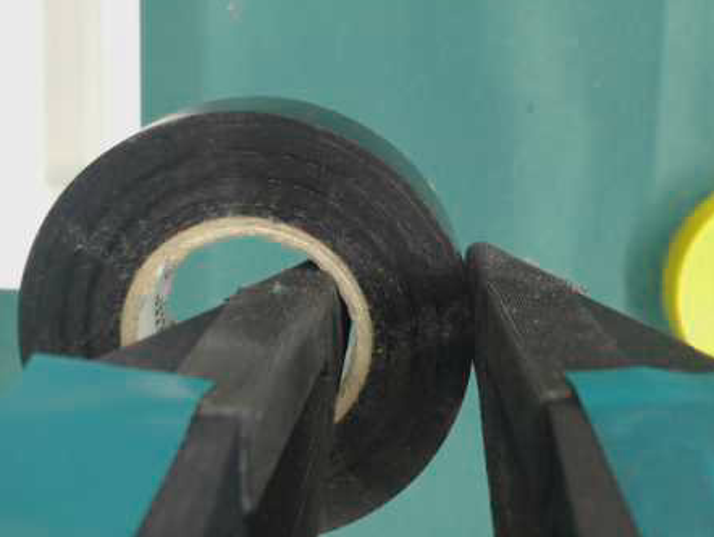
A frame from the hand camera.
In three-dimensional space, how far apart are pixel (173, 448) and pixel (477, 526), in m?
0.300 m
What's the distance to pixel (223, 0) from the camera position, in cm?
33.5 cm
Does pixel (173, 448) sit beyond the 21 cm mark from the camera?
Nope
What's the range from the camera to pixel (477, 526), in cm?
36.7 cm
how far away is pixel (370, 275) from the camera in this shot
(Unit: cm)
14.5 cm
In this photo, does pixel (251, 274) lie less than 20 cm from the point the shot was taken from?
Nope
